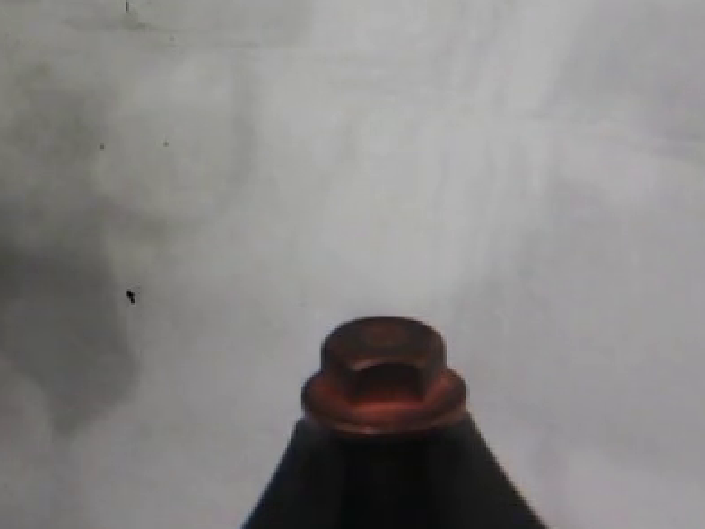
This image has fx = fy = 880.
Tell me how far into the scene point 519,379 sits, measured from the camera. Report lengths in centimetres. around 24.9 cm
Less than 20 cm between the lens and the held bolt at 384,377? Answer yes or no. yes
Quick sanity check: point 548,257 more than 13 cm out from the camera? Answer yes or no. yes
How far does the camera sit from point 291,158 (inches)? around 10.2 in
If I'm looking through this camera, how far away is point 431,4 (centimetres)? around 26.2 cm
